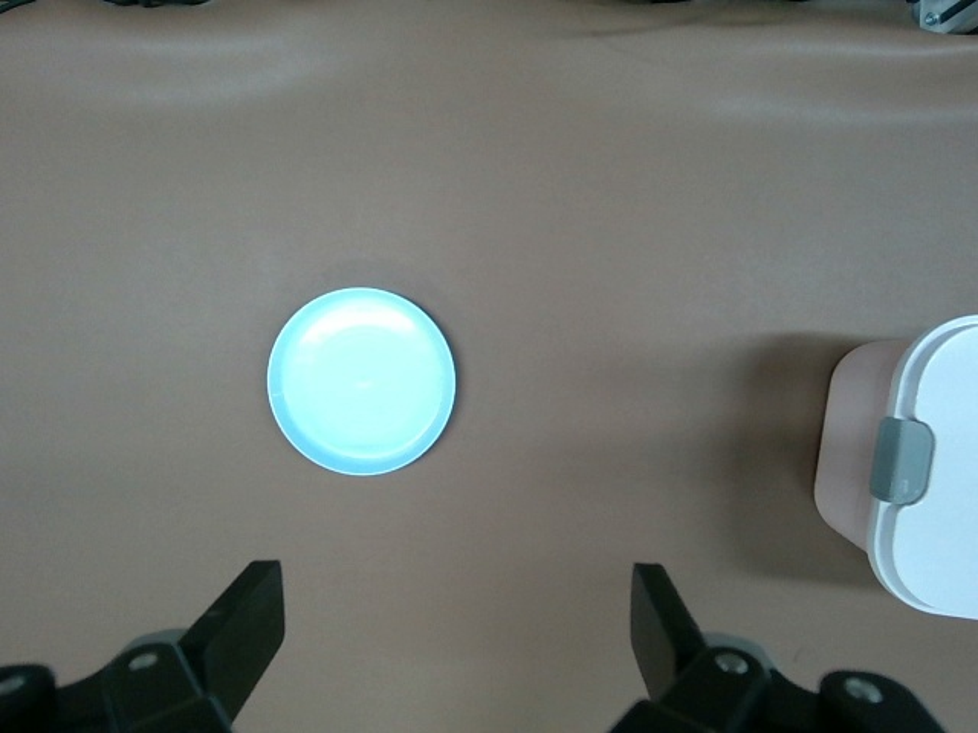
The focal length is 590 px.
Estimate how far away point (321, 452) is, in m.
0.595
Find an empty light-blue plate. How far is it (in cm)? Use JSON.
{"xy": [362, 382], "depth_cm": 59.5}
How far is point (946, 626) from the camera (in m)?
0.615
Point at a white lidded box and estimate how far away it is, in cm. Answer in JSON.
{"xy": [931, 458], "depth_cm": 44.8}
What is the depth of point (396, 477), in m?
0.606
